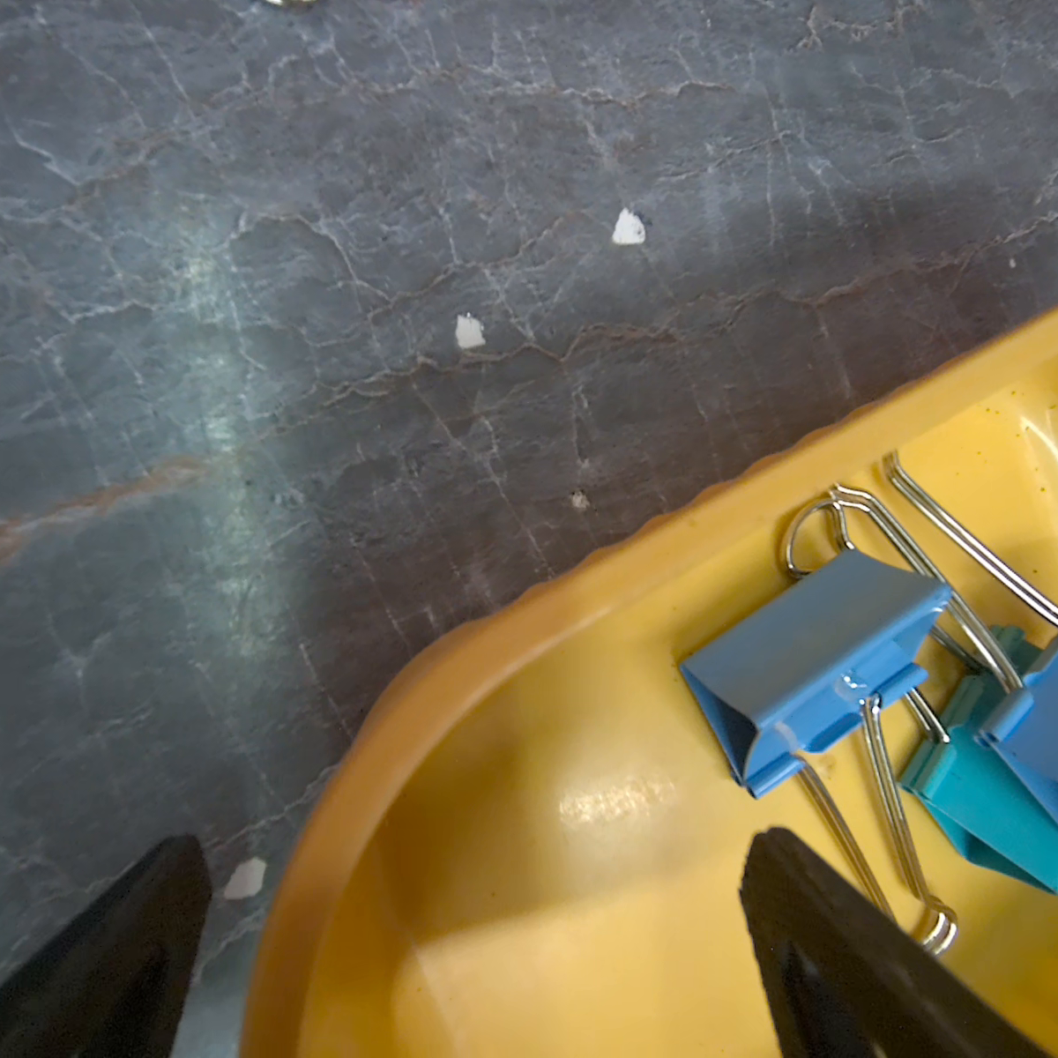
Question: the blue clip at [785, 677], width
No need to be exact. Write numbers in words.
Answer: Thirty-one millimetres.

